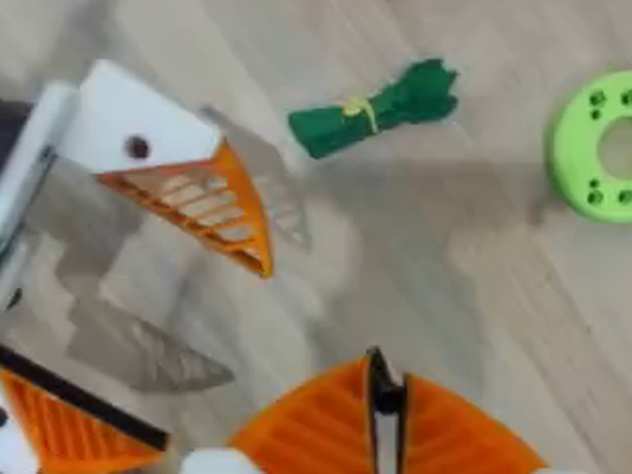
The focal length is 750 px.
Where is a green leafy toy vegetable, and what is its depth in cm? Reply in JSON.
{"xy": [375, 107], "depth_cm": 43.5}
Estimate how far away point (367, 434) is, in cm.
16.9
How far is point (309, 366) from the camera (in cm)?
49.3
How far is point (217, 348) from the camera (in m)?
0.49
